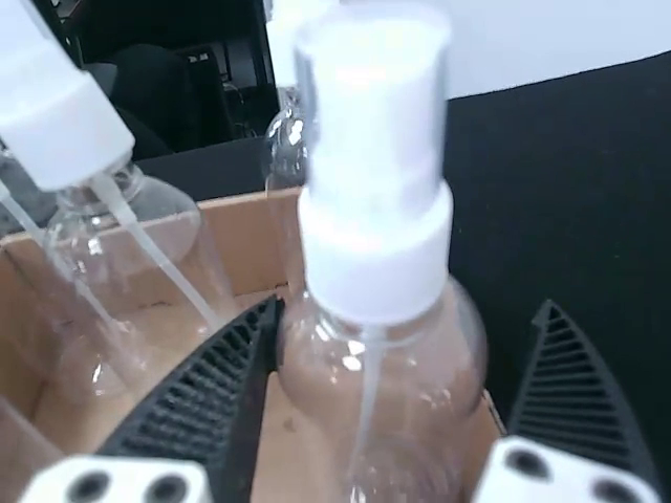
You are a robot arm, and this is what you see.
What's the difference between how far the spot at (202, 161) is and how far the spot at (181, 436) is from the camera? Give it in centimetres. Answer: 23.0
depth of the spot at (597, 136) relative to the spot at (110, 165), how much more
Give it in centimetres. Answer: 18.6
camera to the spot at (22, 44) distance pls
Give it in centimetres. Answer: 9.4
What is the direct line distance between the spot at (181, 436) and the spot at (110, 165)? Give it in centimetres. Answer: 6.2
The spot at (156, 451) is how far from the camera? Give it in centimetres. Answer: 8.2
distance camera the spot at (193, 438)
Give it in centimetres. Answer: 8.5
